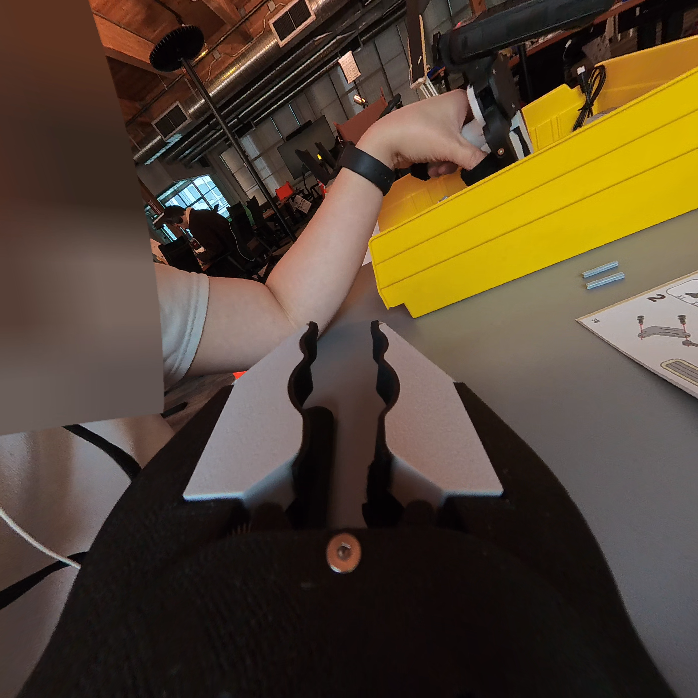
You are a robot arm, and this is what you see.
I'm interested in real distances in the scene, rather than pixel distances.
distance from pixel (695,131) to pixel (602,351):
168 millimeters
pixel (259,276) distance to camera:
3505 millimeters
pixel (266,225) vs pixel (602,351) farther:
Pixel (266,225)
